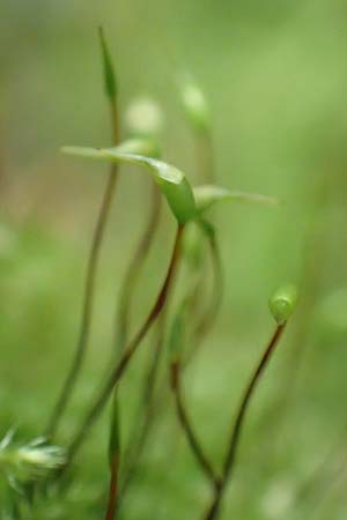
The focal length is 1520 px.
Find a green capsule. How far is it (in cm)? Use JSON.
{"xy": [159, 173], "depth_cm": 4.3}
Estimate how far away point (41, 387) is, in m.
0.062
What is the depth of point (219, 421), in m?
0.064
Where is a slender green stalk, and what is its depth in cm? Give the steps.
Position in the image: (91, 259)
Edge pixels: (53, 436), (102, 34)
Apparent size = √((102 - 53)² + (436 - 34)²) = 405 px
Real size ≈ 1.4 cm
Depth = focal length × real size / apparent size = 1520 × 1.4 / 405 = 5.3 cm
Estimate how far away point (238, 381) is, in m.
0.069
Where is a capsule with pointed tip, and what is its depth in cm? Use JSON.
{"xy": [283, 303], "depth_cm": 4.4}
